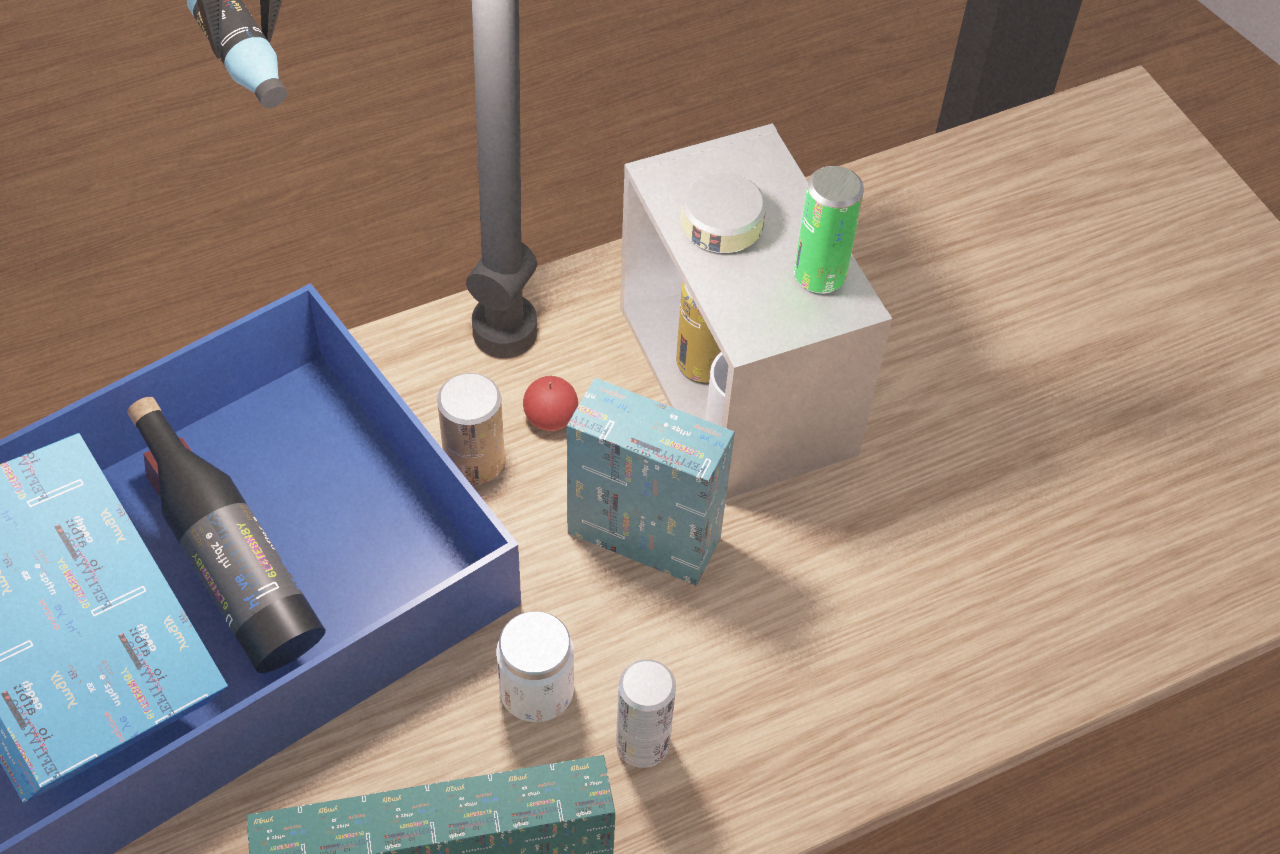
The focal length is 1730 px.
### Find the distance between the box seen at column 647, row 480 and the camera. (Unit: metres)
1.69 meters

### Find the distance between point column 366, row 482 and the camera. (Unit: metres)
1.86 meters

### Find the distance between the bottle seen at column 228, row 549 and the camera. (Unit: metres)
1.67 meters

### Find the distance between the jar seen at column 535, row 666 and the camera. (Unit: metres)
1.63 meters

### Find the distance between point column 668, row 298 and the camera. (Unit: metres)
2.01 meters

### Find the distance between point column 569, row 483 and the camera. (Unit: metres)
1.75 meters

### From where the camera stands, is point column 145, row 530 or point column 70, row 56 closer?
Point column 145, row 530

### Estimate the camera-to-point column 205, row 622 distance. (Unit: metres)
1.76 meters

